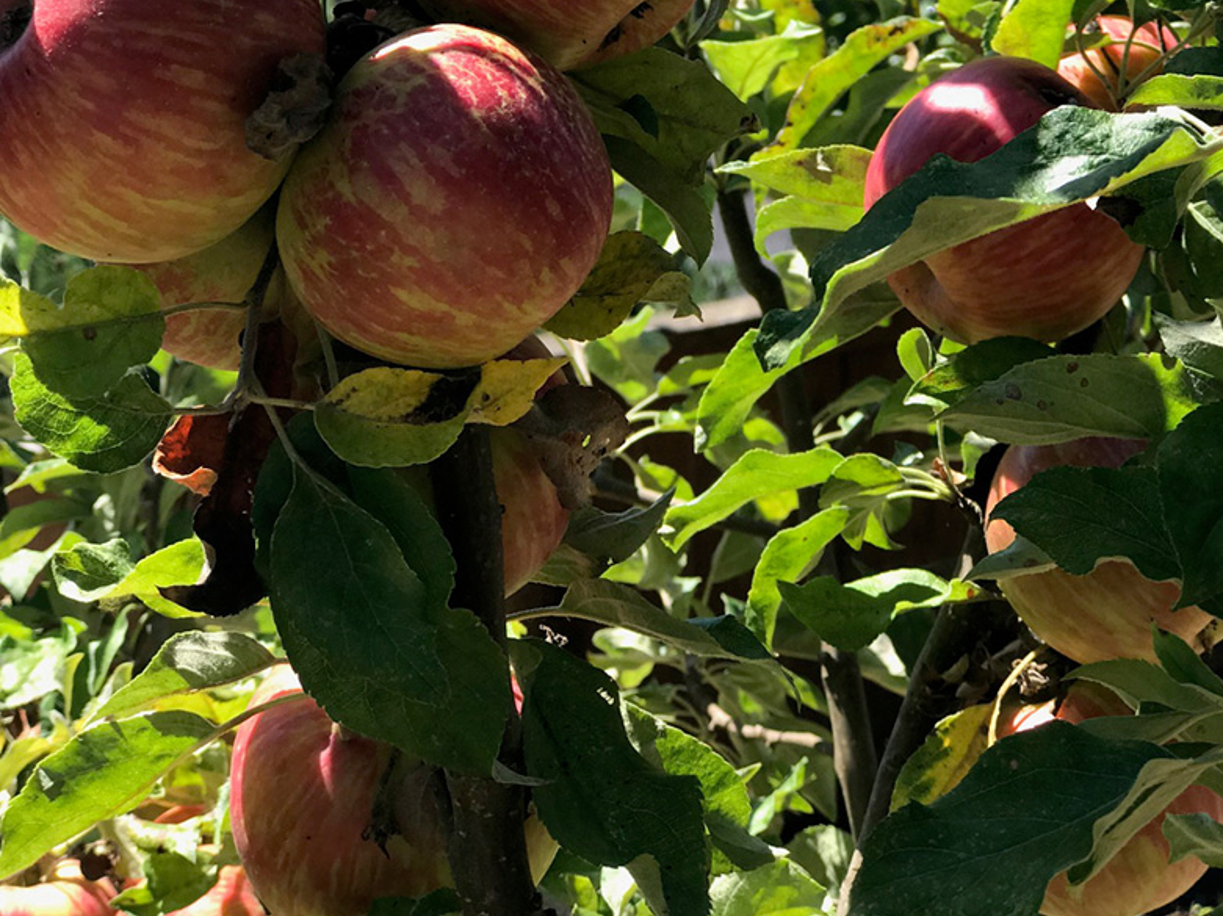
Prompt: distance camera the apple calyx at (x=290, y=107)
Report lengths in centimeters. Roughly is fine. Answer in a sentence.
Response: The z-distance from the camera to the apple calyx at (x=290, y=107) is 58cm.

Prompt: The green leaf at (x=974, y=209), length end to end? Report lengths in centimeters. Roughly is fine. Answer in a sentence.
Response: The longest measurement of the green leaf at (x=974, y=209) is around 10cm.

